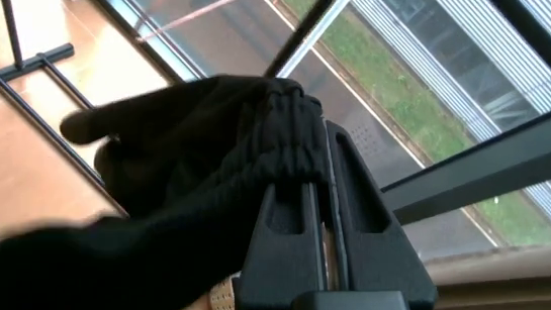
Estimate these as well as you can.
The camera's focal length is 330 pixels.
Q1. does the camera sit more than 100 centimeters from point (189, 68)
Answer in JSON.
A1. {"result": true}

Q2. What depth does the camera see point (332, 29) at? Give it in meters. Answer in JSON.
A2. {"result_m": 0.976}

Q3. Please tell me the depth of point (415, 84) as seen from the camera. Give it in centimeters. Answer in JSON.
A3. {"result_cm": 92.5}

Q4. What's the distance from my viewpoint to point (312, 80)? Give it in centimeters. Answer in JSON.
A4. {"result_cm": 113.1}

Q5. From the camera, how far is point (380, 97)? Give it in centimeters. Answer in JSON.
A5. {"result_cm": 101.4}

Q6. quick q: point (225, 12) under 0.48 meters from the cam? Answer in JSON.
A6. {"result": false}

